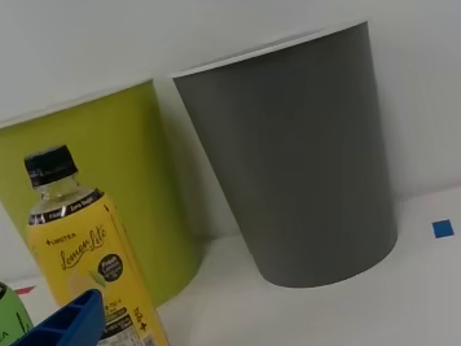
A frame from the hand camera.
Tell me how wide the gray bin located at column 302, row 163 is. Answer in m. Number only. 0.168
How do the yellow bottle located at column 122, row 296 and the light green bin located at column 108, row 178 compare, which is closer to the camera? yellow bottle
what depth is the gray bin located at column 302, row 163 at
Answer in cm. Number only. 44.9
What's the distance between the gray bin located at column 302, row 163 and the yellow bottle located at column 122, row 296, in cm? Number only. 18.2
